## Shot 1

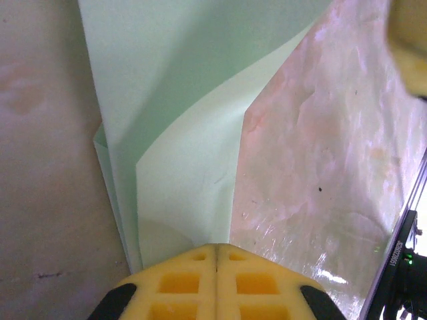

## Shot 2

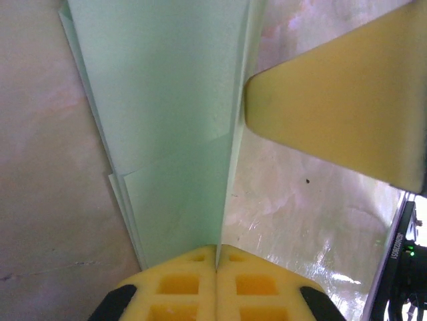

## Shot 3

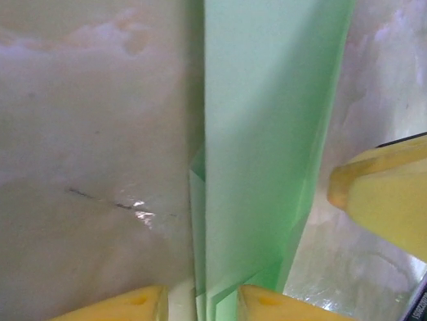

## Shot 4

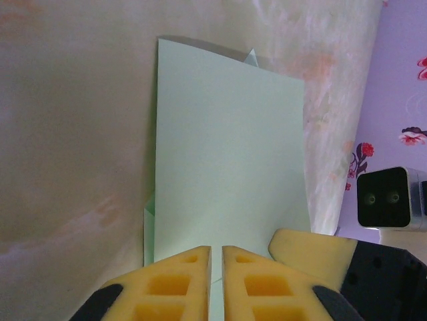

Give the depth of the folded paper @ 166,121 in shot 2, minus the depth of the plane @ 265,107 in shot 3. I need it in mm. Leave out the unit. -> -26
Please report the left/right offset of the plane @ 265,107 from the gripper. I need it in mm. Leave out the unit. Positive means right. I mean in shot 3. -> 22
